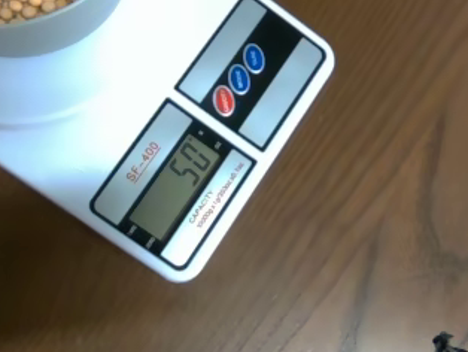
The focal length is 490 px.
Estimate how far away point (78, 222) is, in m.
0.245
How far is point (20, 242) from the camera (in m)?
0.241
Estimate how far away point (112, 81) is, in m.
0.230
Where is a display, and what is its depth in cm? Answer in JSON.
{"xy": [185, 173], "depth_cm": 23.7}
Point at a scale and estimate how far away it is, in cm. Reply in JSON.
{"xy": [139, 121], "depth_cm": 23.6}
